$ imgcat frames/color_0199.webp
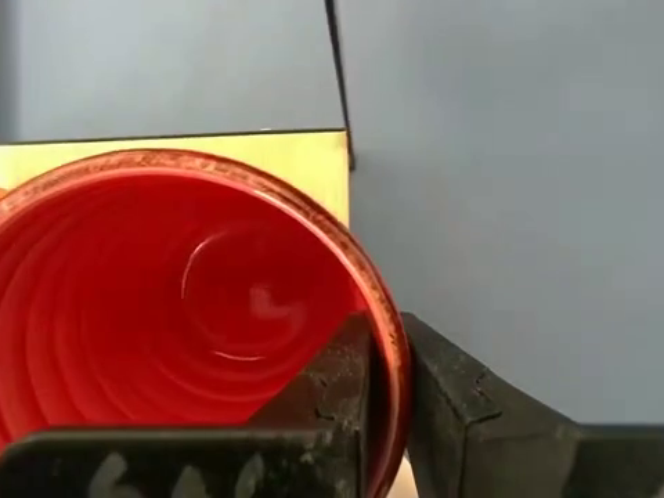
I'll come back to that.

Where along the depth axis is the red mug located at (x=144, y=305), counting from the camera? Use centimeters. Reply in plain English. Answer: The red mug located at (x=144, y=305) appears at a camera distance of 13.3 cm.
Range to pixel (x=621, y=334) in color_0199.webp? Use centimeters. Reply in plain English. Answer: Pixel (x=621, y=334) in color_0199.webp appears at a camera distance of 21.4 cm.
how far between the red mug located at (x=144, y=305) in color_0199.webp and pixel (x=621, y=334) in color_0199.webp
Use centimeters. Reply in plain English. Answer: Straight-line distance, the red mug located at (x=144, y=305) in color_0199.webp to pixel (x=621, y=334) in color_0199.webp: 21.4 cm.
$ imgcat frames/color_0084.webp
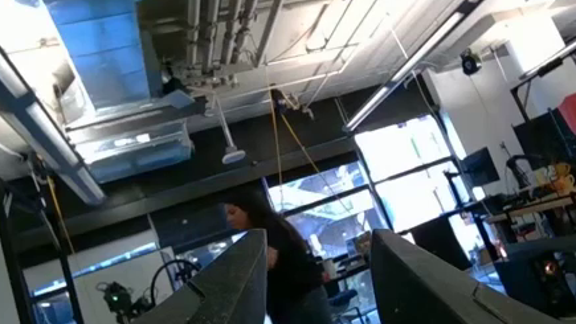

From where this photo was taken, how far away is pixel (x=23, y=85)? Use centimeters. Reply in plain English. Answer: From the lens, pixel (x=23, y=85) is about 241.8 cm away.
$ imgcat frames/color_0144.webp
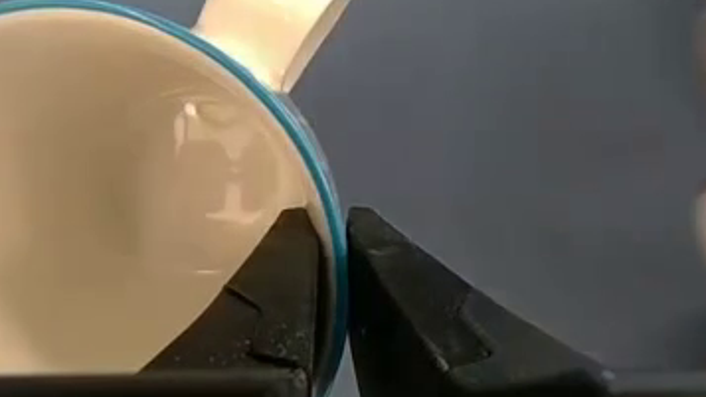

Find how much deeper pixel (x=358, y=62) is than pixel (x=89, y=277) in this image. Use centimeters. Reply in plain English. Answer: Pixel (x=358, y=62) sits deeper in the scene than pixel (x=89, y=277), by 10.3 cm.
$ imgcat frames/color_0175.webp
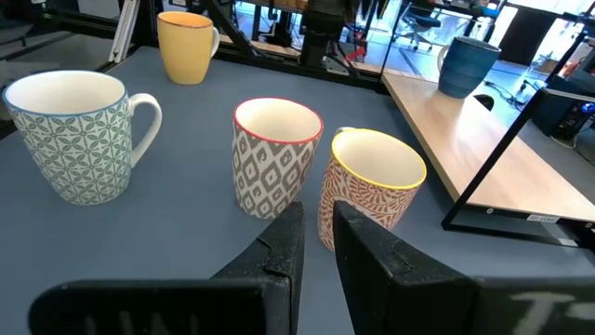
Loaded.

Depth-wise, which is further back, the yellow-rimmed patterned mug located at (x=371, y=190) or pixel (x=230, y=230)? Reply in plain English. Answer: Of the yellow-rimmed patterned mug located at (x=371, y=190) and pixel (x=230, y=230), the more remote from the camera is pixel (x=230, y=230).
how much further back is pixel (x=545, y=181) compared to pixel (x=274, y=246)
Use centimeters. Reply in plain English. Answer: Compared with pixel (x=274, y=246), pixel (x=545, y=181) is farther from the lens by 34.0 cm.
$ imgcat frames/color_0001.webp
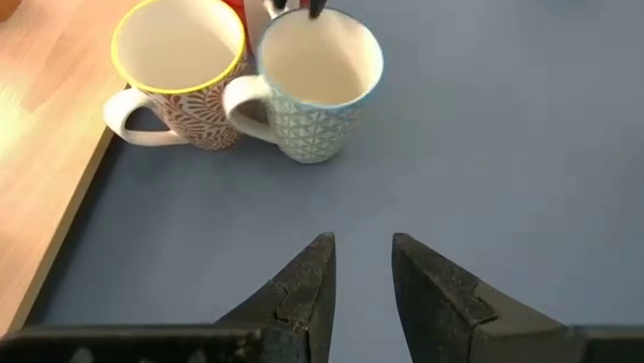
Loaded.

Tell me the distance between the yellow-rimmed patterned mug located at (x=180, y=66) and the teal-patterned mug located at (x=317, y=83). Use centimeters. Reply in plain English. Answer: In the real scene, the yellow-rimmed patterned mug located at (x=180, y=66) and the teal-patterned mug located at (x=317, y=83) are separated by 10.3 cm, point to point.
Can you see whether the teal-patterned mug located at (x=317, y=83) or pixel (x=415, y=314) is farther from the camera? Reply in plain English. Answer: Between the teal-patterned mug located at (x=317, y=83) and pixel (x=415, y=314), the object deeper in the scene is the teal-patterned mug located at (x=317, y=83).
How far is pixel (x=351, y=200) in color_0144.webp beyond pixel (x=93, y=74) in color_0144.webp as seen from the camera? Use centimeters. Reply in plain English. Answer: Relative to pixel (x=93, y=74) in color_0144.webp, pixel (x=351, y=200) in color_0144.webp is further back by 11.7 cm.
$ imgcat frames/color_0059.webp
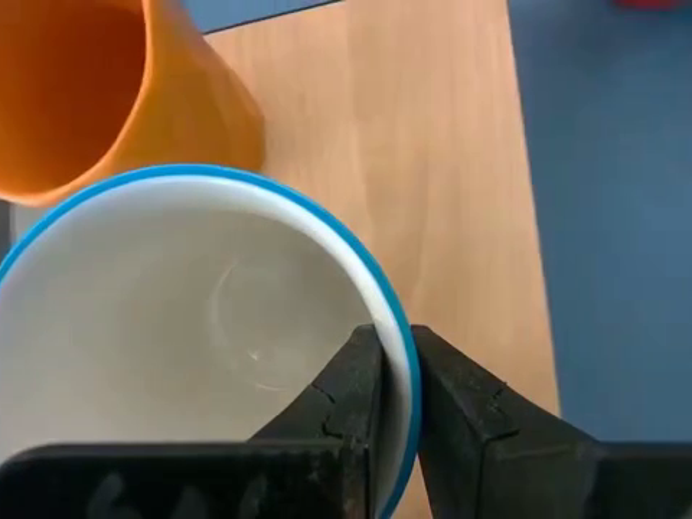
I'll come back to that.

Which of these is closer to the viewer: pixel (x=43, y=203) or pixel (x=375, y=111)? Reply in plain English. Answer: Looking at pixel (x=43, y=203) and pixel (x=375, y=111), what sits nearer the lens is pixel (x=43, y=203).
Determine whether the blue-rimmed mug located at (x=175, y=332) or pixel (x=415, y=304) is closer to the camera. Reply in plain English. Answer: Of the two, the blue-rimmed mug located at (x=175, y=332) and pixel (x=415, y=304), the one nearest the camera is the blue-rimmed mug located at (x=175, y=332).
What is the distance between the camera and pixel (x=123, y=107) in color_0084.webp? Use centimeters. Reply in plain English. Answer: Along the camera's viewing axis, pixel (x=123, y=107) in color_0084.webp is 335.1 cm out.
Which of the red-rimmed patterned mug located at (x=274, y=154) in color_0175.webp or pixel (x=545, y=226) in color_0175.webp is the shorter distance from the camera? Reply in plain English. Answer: Between pixel (x=545, y=226) in color_0175.webp and the red-rimmed patterned mug located at (x=274, y=154) in color_0175.webp, the nearer to the camera turns out to be the red-rimmed patterned mug located at (x=274, y=154) in color_0175.webp.
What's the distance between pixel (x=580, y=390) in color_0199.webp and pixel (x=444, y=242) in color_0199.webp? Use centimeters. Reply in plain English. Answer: Pixel (x=580, y=390) in color_0199.webp and pixel (x=444, y=242) in color_0199.webp sit about 9.8 cm from each other.
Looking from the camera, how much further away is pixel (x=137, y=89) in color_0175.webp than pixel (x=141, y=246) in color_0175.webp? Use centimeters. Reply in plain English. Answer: Depth-wise, pixel (x=137, y=89) in color_0175.webp exceeds pixel (x=141, y=246) in color_0175.webp by 21.5 cm.
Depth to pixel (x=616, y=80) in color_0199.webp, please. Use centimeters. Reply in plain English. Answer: The estimated depth of pixel (x=616, y=80) in color_0199.webp from the camera is 21.5 cm.
